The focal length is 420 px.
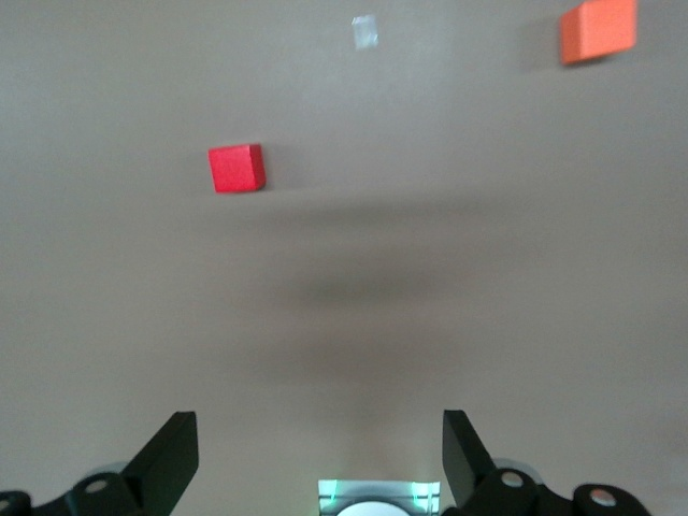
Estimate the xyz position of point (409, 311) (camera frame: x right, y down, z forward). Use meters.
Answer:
(0.083, 0.065, 0.560)

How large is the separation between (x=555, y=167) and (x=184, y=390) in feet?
1.943

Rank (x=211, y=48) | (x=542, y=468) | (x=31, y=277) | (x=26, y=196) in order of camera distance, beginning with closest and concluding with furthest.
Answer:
(x=211, y=48) → (x=26, y=196) → (x=31, y=277) → (x=542, y=468)

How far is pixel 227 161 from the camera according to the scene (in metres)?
0.462

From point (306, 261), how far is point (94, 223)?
0.286 meters

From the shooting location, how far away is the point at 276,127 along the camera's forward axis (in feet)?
1.624

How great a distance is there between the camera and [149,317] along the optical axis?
1.918ft

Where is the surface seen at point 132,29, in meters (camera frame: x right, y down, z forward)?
(-0.244, -0.265, 0.469)

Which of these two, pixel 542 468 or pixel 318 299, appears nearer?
pixel 318 299

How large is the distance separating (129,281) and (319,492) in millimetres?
442

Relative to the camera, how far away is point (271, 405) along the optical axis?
620 mm

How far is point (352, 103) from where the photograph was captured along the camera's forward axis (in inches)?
18.98

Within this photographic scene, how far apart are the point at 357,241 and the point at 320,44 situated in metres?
0.232

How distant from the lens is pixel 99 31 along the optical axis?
472 mm

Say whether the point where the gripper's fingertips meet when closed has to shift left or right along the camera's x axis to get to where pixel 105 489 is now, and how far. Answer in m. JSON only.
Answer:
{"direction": "left", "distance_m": 0.049}

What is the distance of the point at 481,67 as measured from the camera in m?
0.463

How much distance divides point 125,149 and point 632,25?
0.570 metres

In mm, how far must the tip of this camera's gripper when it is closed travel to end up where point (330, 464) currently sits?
548

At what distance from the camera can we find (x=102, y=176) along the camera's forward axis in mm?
525

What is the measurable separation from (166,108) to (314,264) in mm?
261

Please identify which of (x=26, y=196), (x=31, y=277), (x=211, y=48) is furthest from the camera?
(x=31, y=277)

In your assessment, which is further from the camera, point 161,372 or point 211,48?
point 161,372

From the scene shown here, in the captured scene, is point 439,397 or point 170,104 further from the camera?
point 439,397

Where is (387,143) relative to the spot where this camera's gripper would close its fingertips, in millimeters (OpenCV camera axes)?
(58, -203, 329)

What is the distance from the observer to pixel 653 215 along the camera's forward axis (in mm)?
503

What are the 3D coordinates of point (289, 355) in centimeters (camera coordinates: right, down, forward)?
(-8.2, 13.1, 59.1)

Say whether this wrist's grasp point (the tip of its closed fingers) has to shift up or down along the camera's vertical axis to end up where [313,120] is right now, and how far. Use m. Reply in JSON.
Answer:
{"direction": "up", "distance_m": 0.229}
